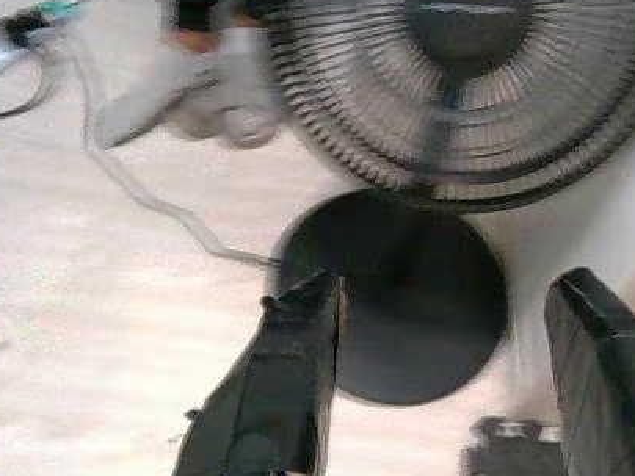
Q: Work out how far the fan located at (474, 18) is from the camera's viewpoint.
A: 47.0cm
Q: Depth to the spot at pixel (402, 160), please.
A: 54.1cm
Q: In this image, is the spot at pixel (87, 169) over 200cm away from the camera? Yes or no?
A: no
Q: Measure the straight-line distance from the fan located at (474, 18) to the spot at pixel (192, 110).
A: 64.1cm
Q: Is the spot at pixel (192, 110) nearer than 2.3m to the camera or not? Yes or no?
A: yes
